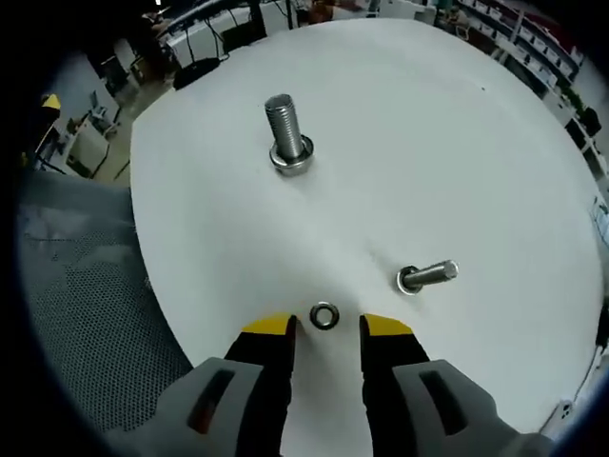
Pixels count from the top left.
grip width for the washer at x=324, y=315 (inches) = 0.8
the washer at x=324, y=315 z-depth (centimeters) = 12.8
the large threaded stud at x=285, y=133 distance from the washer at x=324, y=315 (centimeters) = 12.9
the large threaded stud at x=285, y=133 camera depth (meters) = 0.130
